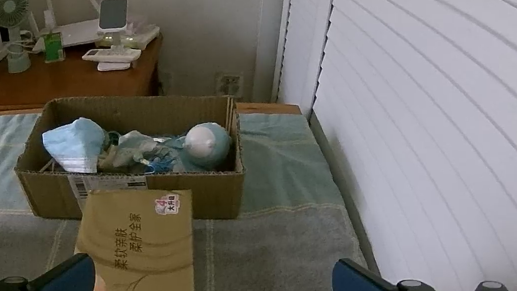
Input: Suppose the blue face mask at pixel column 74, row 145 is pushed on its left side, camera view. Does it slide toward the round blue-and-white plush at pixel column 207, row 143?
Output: Yes.
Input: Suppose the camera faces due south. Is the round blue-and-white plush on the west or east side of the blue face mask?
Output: West.
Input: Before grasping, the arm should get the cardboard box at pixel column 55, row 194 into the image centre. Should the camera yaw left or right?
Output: Left.
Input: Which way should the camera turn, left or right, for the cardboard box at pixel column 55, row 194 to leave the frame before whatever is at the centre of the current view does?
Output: Right.
